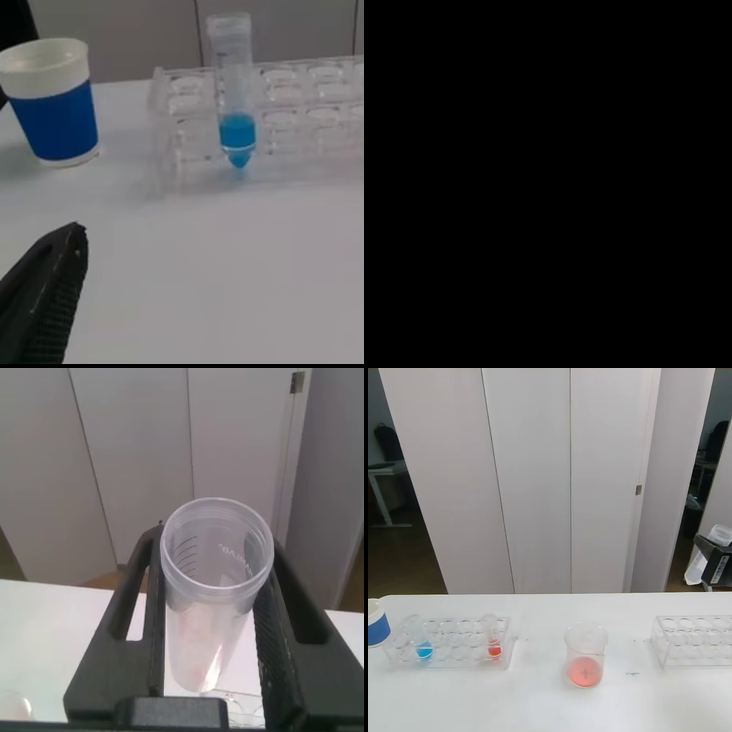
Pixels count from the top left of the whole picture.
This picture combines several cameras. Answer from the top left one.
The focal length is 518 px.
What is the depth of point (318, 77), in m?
0.405
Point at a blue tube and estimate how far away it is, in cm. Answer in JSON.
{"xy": [233, 95], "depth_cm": 38.3}
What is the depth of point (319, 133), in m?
0.406
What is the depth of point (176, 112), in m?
0.391
